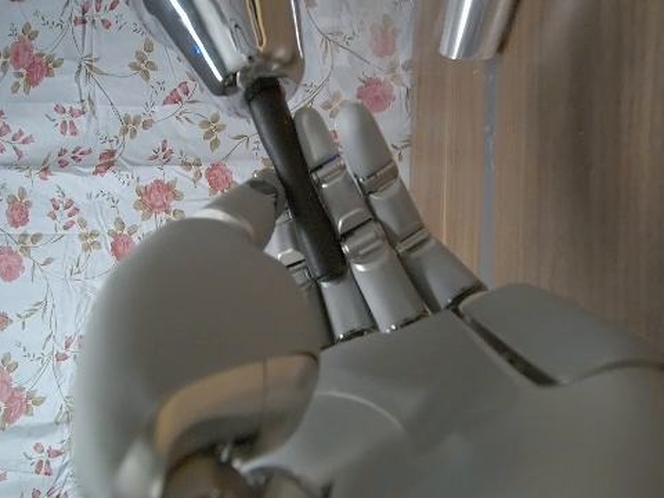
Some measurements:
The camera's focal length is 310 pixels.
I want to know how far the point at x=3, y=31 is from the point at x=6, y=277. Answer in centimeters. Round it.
Estimated: 44 centimeters.
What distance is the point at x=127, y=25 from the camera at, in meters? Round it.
0.56 meters or so.
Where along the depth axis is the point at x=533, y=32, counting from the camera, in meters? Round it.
It's 0.22 meters away.
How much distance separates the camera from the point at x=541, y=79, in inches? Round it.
8 inches.
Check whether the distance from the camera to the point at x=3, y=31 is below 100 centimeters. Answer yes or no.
Yes
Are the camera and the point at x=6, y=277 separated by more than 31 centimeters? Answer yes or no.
Yes
